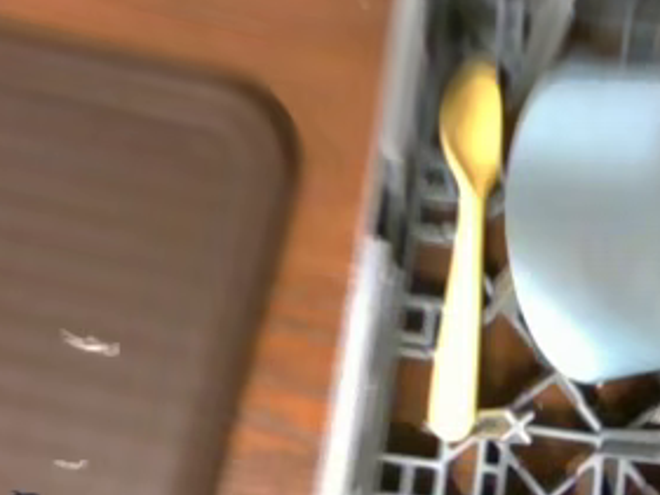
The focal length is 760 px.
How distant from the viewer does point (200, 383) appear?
346mm

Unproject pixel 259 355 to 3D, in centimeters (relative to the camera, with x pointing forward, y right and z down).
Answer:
(34.7, -3.0, 4.9)

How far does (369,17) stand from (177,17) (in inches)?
3.78

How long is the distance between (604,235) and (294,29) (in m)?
0.213

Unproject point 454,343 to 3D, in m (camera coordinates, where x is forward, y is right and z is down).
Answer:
(0.315, 0.053, 0.040)

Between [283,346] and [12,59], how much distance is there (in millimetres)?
195

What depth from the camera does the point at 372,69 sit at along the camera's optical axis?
0.380 metres

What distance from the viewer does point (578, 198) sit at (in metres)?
0.238

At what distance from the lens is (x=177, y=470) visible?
337mm

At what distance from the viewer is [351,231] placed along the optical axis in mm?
358

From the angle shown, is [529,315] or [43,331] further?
[43,331]

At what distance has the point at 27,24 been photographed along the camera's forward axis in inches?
15.73

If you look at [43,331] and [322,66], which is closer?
[43,331]

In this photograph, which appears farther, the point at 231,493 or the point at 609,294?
the point at 231,493

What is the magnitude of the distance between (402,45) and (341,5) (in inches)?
5.20

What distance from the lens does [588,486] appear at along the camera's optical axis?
30.8 cm

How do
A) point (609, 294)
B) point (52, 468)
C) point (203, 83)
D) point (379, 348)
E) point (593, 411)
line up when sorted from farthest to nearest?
point (203, 83)
point (52, 468)
point (593, 411)
point (379, 348)
point (609, 294)

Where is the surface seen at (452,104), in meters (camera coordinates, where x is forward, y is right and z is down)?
(0.337, 0.055, -0.063)

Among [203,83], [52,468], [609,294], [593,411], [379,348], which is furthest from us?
[203,83]

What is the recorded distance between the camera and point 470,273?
322mm

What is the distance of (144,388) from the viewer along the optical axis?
34.7 centimetres

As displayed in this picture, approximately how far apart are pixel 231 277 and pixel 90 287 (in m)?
0.064

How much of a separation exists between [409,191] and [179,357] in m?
0.133
